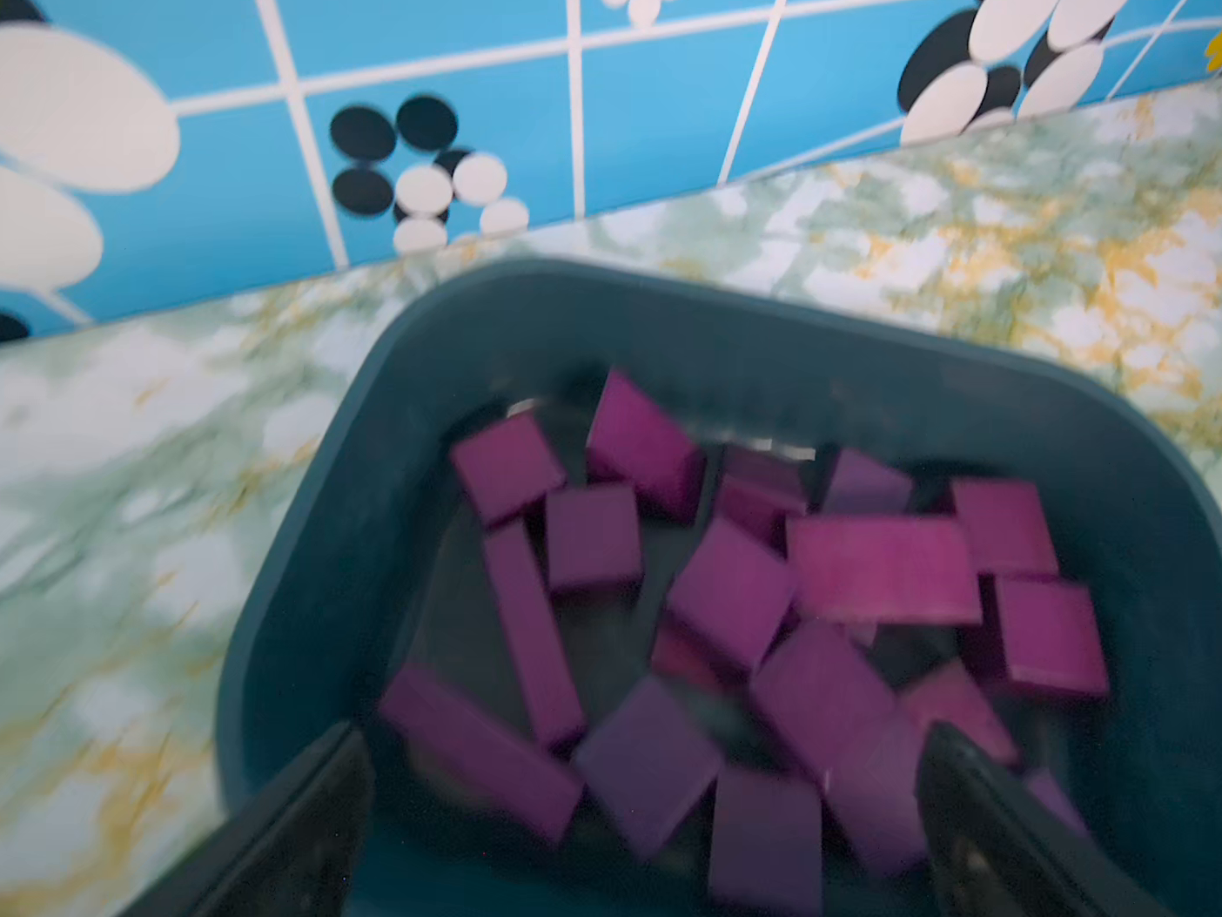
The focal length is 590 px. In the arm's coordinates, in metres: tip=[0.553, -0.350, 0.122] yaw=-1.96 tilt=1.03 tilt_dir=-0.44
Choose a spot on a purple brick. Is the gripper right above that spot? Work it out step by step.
Purple brick: at (501, 767)
Spot straight below the gripper: (609, 774)
Gap right in the image ≈ -0.029 m
Gap up in the image ≈ 0.001 m
Image right, in the arm's axes = (cos(yaw), sin(yaw)) = (cos(-1.96), sin(-1.96)) = (-0.379, -0.925)
Image up, in the arm's axes = (-sin(yaw), cos(yaw)) = (0.925, -0.379)
Move = gap right × image right + gap up × image up = -0.029 × (-0.379, -0.925) + 0.001 × (0.925, -0.379) = (0.012, 0.026) m
Target = tip + move = (0.553, -0.350) + (0.012, 0.026) = (0.565, -0.324) m
Length of the move = √(0.012² + 0.026²) = 0.029 m
Lined up (within 0.02 m)? 0.029 ≥ 0.02, so no
